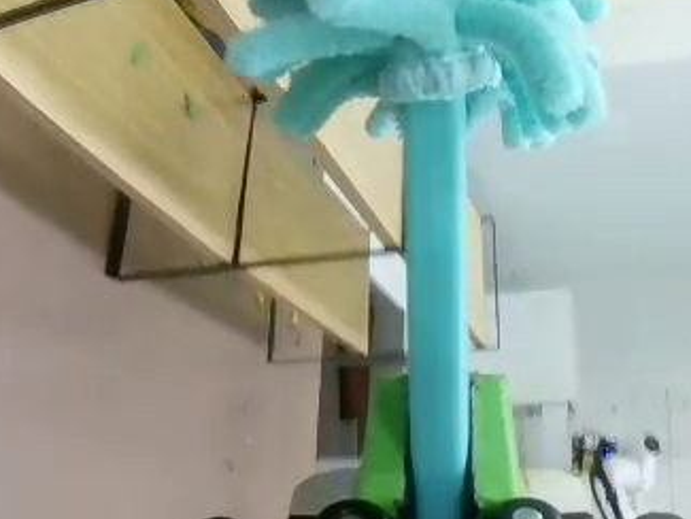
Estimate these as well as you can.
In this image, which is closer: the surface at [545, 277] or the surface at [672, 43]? the surface at [672, 43]
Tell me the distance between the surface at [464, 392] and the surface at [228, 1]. about 35.8 centimetres
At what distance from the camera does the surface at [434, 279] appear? about 11.8 centimetres
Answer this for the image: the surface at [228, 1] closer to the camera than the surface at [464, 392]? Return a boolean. false
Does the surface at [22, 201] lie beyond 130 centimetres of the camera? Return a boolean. false
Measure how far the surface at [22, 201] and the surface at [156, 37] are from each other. about 20.7 centimetres
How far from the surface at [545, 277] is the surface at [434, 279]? about 380.3 centimetres
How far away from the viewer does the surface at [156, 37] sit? about 66.9 centimetres
